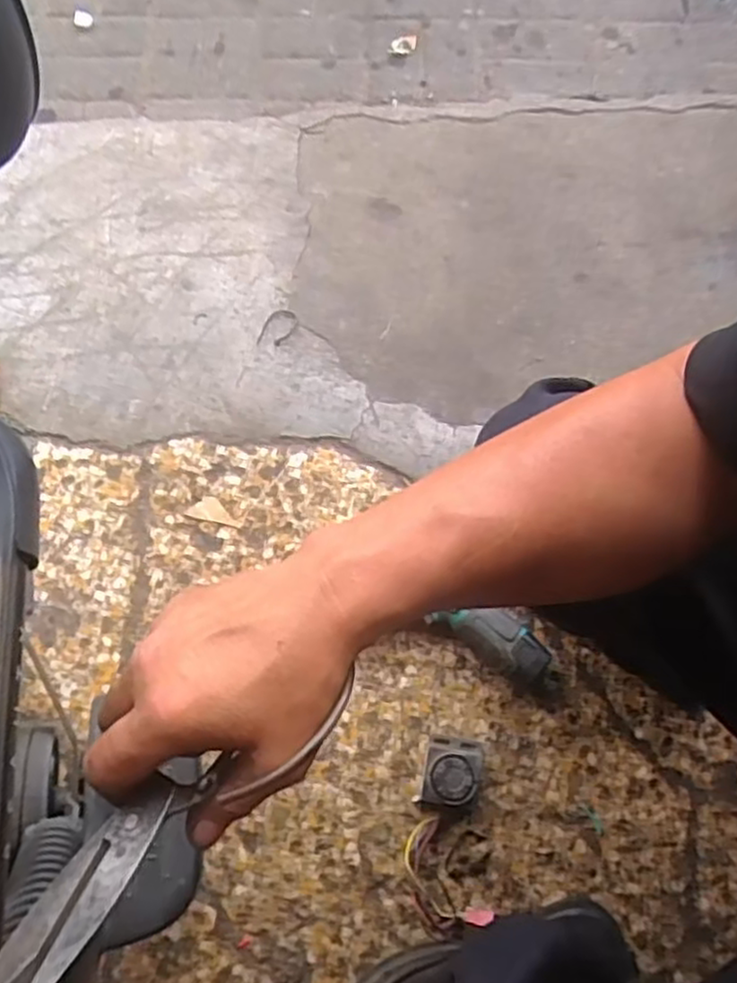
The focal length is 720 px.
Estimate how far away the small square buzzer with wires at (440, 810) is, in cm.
70.3
